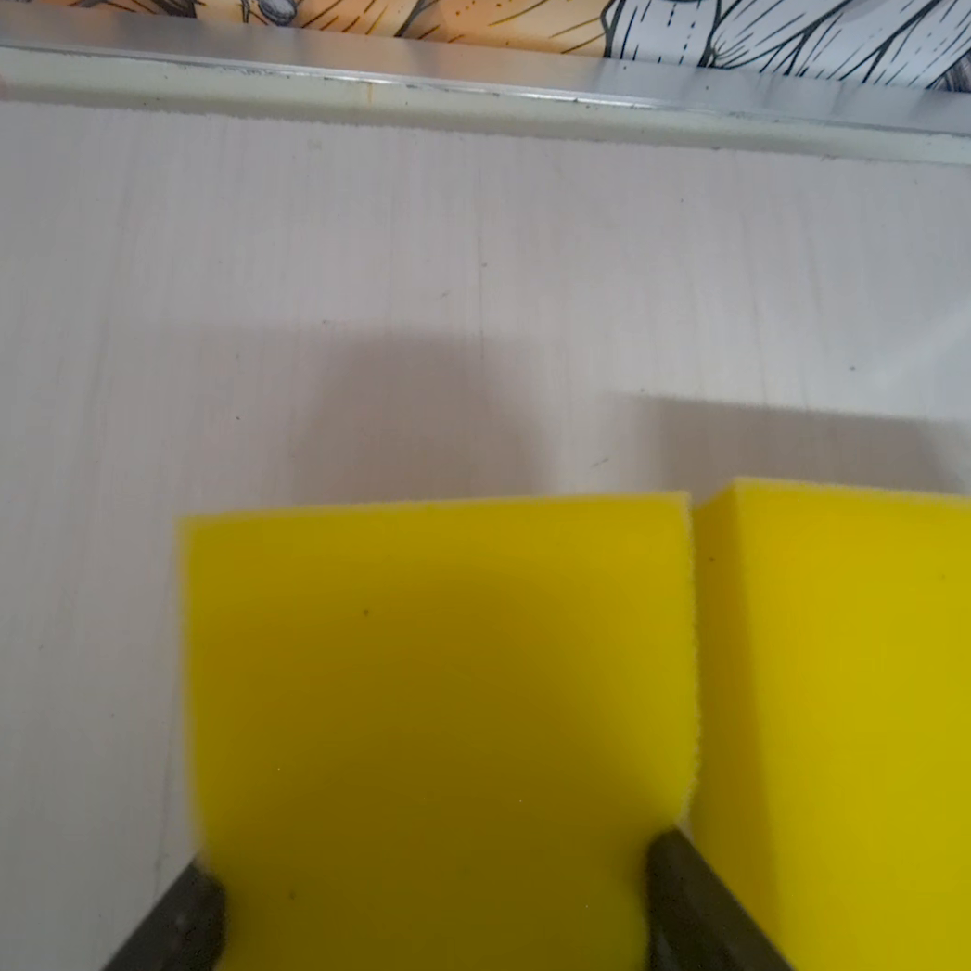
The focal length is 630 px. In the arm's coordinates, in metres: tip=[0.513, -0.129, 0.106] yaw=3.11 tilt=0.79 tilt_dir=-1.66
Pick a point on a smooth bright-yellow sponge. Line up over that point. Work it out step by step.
Smooth bright-yellow sponge: pixel (443, 711)
Where the gripper would land: (434, 831)
Offset right in the picture ~ -0.002 m
Offset up in the picture ~ 0.020 m
Picture right, in the arm's axes = (cos(yaw), sin(yaw)) = (cos(3.11), sin(3.11)) = (-1.000, 0.032)
Picture up, in the arm's axes = (-sin(yaw), cos(yaw)) = (-0.032, -1.000)
Move = offset right * picture right + offset up * picture up = -0.002 * (-1.000, 0.032) + 0.020 * (-0.032, -1.000) = (0.001, -0.020) m
Target = tip + move = (0.513, -0.129) + (0.001, -0.020) = (0.514, -0.149) m
Length of the move = sqrt(0.001**2 + (-0.020)**2) = 0.02002 m
Lined up already (within 0.02 m)? 0.02002 >= 0.02, so no
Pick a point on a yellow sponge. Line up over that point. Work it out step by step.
Yellow sponge: pixel (931, 820)
Where the gripper would land: (434, 831)
Offset right in the picture ~ 0.079 m
Offset up in the picture ~ 0.004 m
Picture right, in the arm's axes = (cos(yaw), sin(yaw)) = (cos(3.11), sin(3.11)) = (-1.000, 0.032)
Picture up, in the arm's axes = (-sin(yaw), cos(yaw)) = (-0.032, -1.000)
Move = offset right * picture right + offset up * picture up = 0.079 * (-1.000, 0.032) + 0.004 * (-0.032, -1.000) = (-0.079, -0.001) m
Target = tip + move = (0.513, -0.129) + (-0.079, -0.001) = (0.434, -0.130) m
Length of the move = sqrt((-0.079)**2 + (-0.001)**2) = 0.079 m
Lined up already (within 0.02 m)? 0.079 >= 0.02, so no
